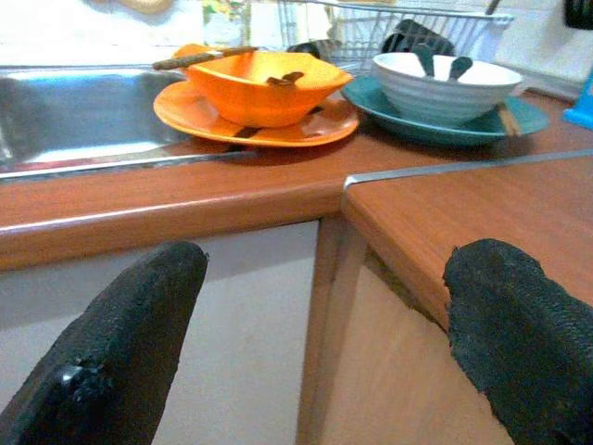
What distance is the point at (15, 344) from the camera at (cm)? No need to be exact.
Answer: 31 centimetres
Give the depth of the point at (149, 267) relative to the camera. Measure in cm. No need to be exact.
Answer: 8 centimetres
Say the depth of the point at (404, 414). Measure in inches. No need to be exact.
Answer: 13 inches
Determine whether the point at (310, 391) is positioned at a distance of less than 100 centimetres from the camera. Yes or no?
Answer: Yes
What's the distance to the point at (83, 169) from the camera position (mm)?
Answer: 307 millimetres
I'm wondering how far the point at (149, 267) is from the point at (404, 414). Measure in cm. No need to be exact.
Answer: 33 centimetres
